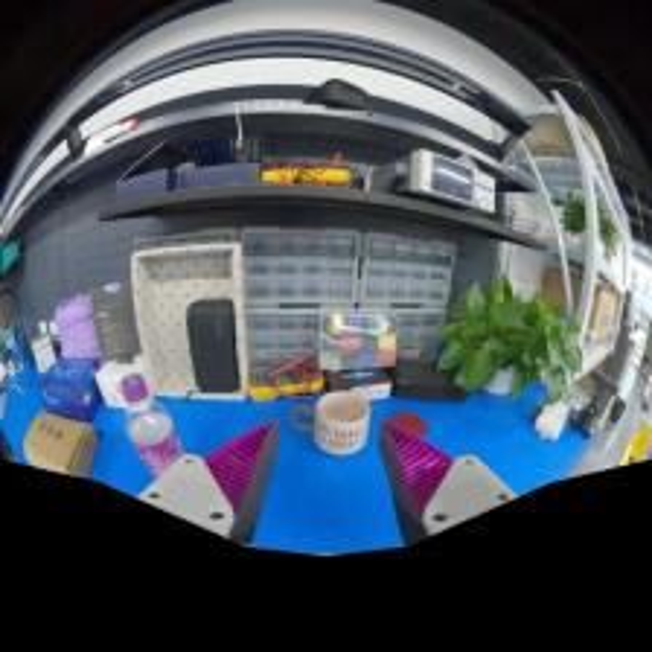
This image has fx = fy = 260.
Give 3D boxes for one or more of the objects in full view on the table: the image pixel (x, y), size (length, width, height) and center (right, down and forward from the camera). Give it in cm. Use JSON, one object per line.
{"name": "beige mug", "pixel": [342, 417], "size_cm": [13.1, 9.4, 8.8], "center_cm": [1.2, 18.0, 44.2]}

